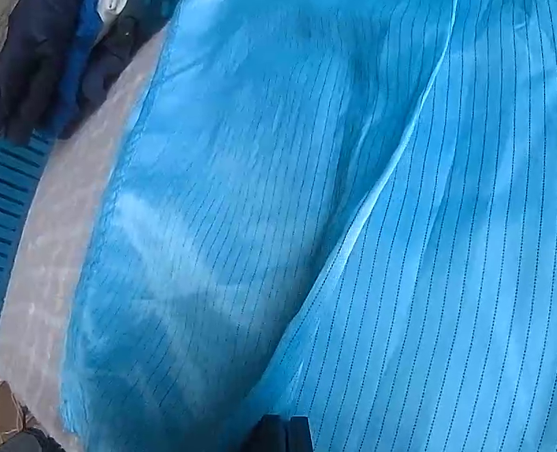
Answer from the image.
How far does the camera sit from pixel (137,364)? Tell me briefly.
Approximately 16.4cm.
Compute the depth of pixel (138,245) in camera coordinates. Tell me briefly.
Somewhere near 19.6cm.
Which is at a greater distance from the camera, pixel (37,403) or pixel (424,187)? Answer in a sentence.
Pixel (37,403) is more distant.
